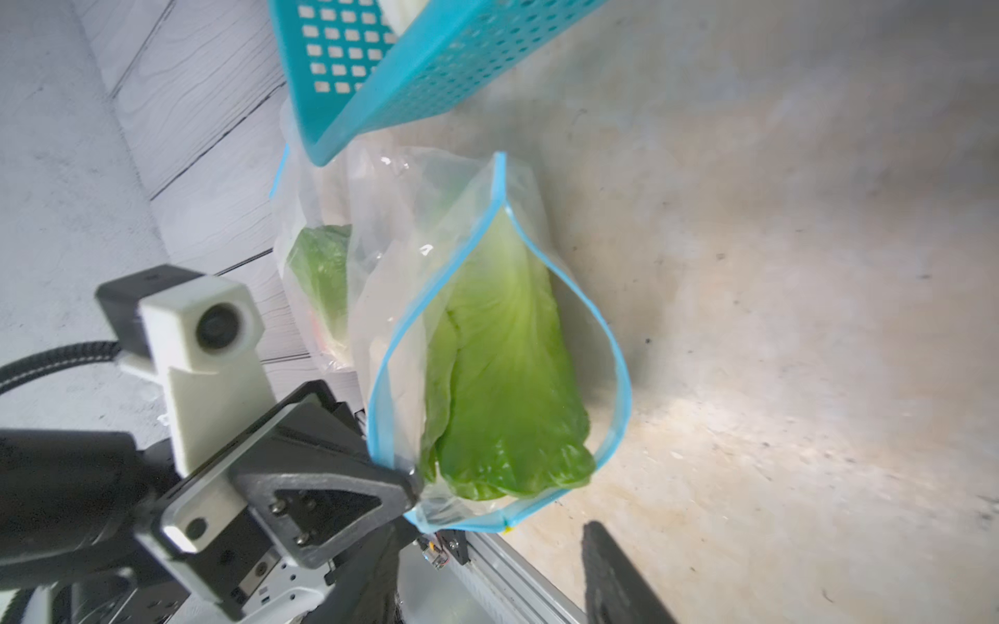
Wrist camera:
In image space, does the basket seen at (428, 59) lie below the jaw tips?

no

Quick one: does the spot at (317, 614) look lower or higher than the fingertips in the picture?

lower

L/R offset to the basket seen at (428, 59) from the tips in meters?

left by 0.025

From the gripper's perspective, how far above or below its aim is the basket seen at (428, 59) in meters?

up by 0.114

